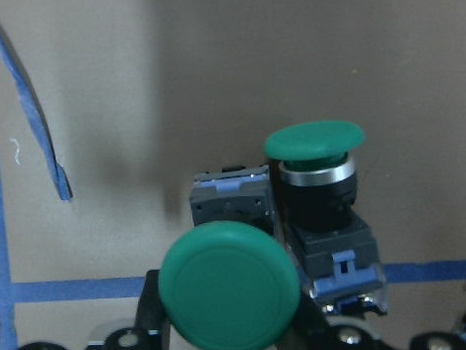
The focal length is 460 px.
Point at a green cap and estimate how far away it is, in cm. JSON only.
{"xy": [313, 145], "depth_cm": 17.0}
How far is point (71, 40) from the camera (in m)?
0.199
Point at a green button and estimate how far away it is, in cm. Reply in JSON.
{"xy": [227, 278], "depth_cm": 12.7}
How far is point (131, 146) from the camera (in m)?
0.206
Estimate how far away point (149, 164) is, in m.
0.207
